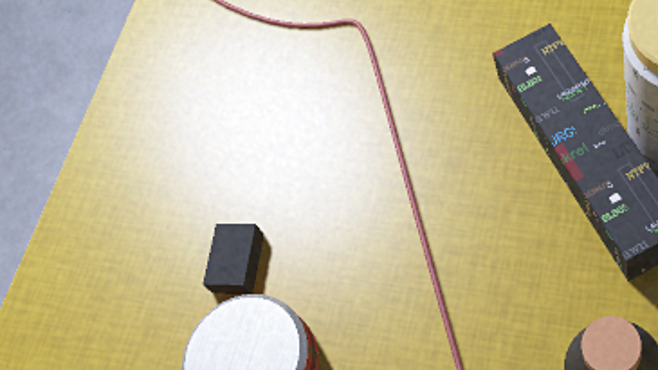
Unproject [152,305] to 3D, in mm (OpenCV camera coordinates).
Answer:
(-123, 85, 756)

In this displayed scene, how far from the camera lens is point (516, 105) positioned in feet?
2.42

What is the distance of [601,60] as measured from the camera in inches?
29.05

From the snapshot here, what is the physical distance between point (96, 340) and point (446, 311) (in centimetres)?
25.2

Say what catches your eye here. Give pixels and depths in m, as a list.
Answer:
- block (233, 259): 0.732 m

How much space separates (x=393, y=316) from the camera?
0.70m

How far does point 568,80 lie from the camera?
69.6 cm

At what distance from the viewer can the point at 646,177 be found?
648 millimetres

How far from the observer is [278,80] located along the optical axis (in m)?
0.81

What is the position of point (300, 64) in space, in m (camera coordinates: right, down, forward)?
(-0.023, -0.096, 0.813)

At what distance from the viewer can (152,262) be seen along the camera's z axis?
0.77 meters

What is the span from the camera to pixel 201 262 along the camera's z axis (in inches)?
29.93
